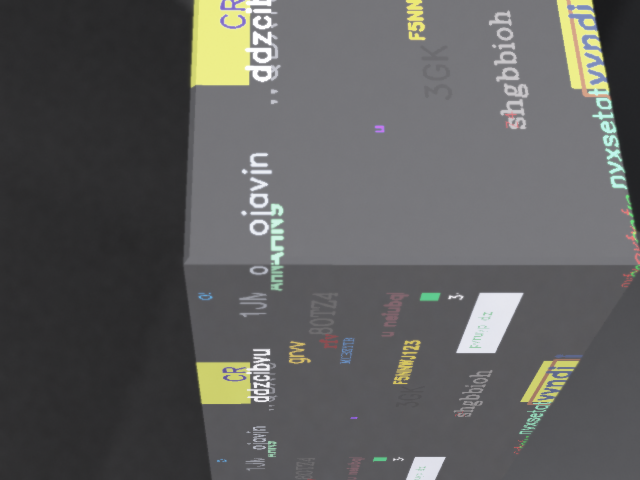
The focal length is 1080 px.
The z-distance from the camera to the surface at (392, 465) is 22.0 centimetres.
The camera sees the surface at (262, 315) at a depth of 15.7 centimetres.
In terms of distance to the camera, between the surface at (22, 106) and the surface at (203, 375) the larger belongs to the surface at (22, 106).
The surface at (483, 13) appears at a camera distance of 16.5 centimetres.
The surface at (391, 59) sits 16.0 centimetres from the camera.
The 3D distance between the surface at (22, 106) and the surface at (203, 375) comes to 33.7 centimetres.
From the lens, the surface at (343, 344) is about 16.6 centimetres away.
